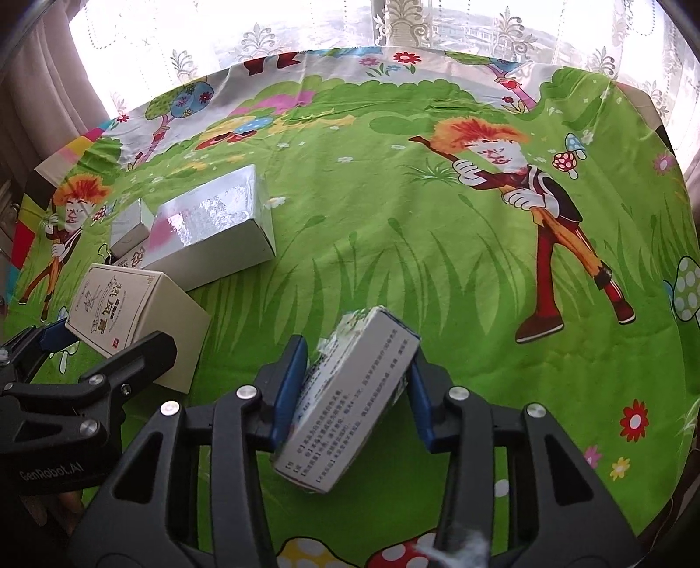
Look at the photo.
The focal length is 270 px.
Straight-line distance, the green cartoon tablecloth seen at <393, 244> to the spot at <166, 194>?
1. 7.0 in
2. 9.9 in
2
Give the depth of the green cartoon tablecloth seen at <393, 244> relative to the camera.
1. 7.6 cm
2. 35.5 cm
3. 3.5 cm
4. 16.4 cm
4
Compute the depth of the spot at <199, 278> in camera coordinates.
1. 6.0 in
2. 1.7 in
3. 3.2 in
1
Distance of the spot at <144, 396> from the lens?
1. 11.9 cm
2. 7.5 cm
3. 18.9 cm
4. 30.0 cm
1
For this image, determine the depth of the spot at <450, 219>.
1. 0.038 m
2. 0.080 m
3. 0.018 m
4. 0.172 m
4
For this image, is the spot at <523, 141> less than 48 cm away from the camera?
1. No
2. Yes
2
